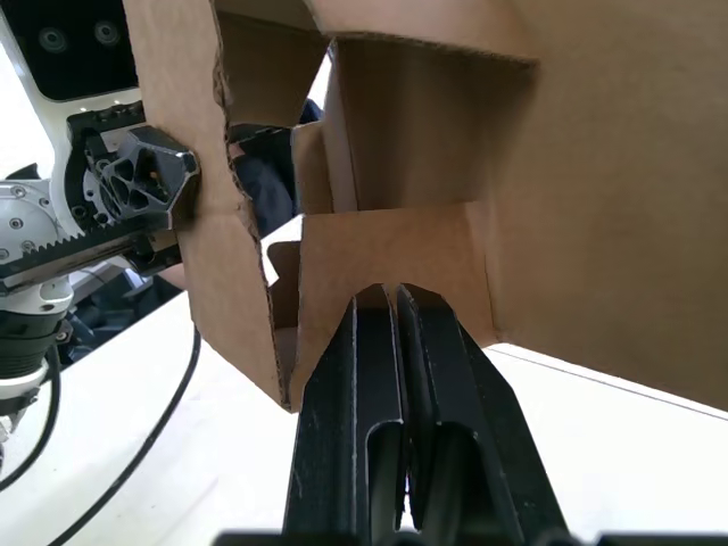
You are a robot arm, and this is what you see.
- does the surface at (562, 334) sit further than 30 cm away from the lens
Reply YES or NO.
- NO
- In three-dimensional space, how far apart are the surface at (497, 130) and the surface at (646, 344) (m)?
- 0.055 m
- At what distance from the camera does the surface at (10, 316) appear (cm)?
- 22.3 cm or so.
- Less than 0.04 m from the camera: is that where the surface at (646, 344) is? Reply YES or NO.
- NO
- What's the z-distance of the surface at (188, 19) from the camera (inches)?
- I'd estimate 3.2 in.
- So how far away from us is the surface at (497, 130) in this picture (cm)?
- 10.3 cm.
